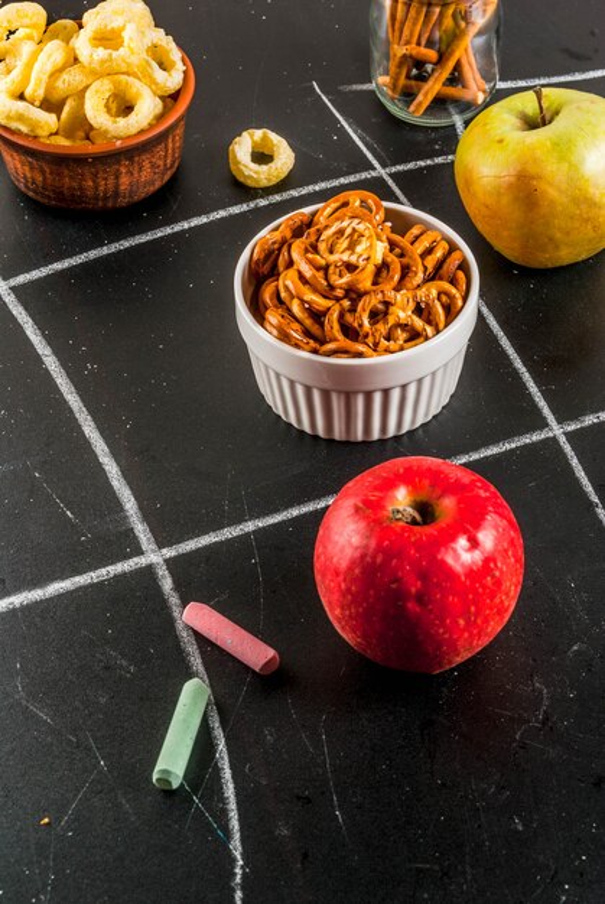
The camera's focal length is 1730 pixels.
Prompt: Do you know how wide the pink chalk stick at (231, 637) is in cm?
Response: roughly 1.0 cm

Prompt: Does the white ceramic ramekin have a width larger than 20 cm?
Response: No.

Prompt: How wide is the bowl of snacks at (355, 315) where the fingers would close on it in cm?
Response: I'd say 9.3 cm.

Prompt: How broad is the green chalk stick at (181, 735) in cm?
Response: Close to 1.0 cm.

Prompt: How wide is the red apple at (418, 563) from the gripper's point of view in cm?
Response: Maybe 7.5 cm.

